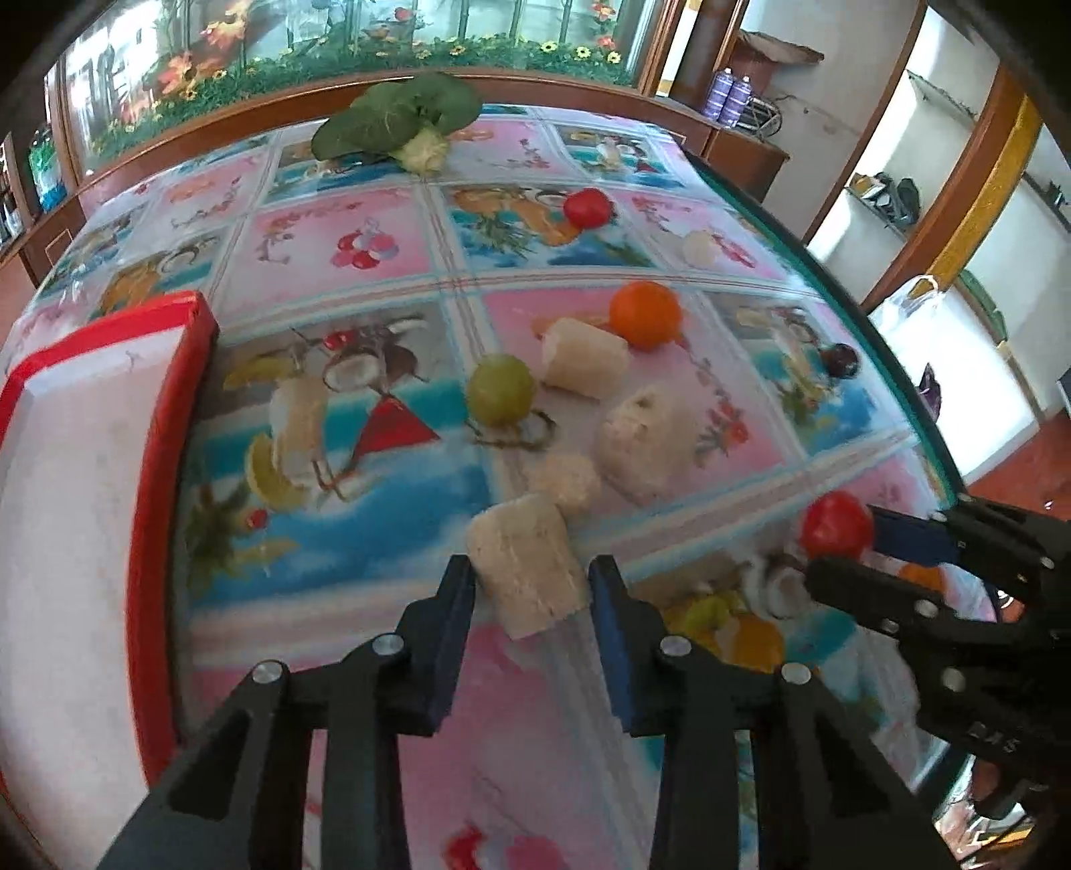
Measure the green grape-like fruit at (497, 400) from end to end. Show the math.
Real span ≈ 2.7 cm
Edges: (490, 427), (511, 355)
Span in the image = √((511 - 490)² + (427 - 355)²) = 75 px
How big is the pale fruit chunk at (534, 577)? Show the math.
Real span ≈ 3.5 cm
Edges: (500, 504), (555, 621)
Span in the image = √((555 - 500)² + (621 - 504)²) = 129 px
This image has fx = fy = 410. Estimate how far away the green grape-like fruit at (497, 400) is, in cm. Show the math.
Depth = focal length × real span / span in the image = 410 × 2.7 / 75 = 14.8 cm
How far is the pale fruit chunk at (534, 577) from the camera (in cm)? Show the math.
Depth = focal length × real span / span in the image = 410 × 3.5 / 129 = 11.1 cm
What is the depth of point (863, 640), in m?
0.13
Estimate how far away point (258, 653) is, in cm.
10.1
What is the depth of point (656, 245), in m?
0.25
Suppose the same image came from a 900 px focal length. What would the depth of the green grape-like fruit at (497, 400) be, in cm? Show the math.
Depth = focal length × real span / span in the image = 900 × 2.7 / 75 = 32.4 cm
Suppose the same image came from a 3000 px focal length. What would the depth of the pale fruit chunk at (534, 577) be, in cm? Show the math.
Depth = focal length × real span / span in the image = 3000 × 3.5 / 129 = 81.4 cm
